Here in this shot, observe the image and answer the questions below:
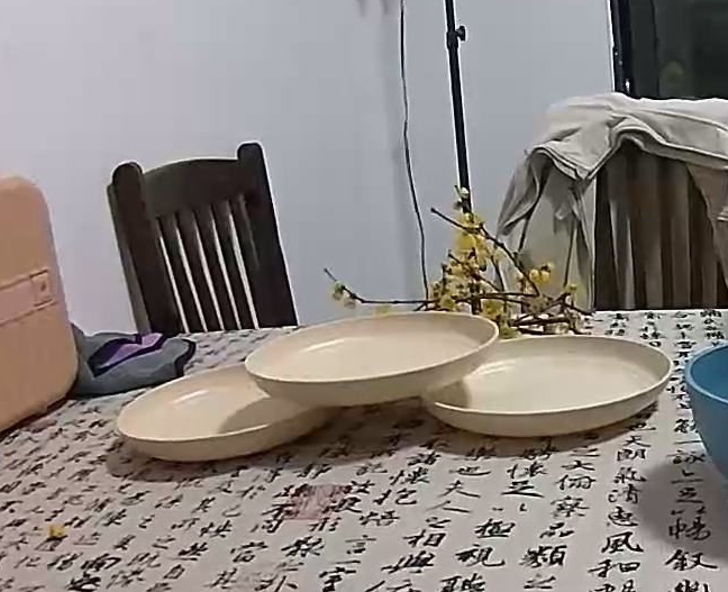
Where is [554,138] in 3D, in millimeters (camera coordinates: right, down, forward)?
(330, -287, 1457)

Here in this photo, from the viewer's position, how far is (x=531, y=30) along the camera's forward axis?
6.741ft

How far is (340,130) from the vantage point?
78.14 inches

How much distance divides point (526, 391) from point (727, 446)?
269mm

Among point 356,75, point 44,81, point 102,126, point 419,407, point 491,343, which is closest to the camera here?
point 491,343

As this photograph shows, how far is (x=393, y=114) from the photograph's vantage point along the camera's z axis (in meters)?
2.250

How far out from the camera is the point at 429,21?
2.047 metres

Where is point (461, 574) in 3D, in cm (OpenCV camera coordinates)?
(4.7, 14.1, 40.6)

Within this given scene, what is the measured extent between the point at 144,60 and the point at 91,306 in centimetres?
40.9

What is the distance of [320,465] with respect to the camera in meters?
0.582

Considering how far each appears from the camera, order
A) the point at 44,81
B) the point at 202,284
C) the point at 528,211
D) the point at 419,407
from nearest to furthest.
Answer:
the point at 419,407, the point at 44,81, the point at 202,284, the point at 528,211

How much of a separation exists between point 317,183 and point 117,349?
39.09 inches

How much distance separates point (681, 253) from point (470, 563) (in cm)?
118.2

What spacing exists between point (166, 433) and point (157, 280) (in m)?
0.586

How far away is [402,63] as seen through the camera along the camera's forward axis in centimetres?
208.7

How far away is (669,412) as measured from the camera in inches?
22.85

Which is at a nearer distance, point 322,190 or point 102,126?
point 102,126

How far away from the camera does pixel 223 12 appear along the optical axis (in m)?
1.503

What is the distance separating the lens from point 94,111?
3.872 feet

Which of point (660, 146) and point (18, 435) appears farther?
point (660, 146)

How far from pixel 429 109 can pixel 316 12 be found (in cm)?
40.0

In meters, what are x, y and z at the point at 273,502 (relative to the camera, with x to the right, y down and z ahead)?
(-0.061, 0.132, 0.532)

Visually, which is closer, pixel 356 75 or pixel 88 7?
pixel 88 7
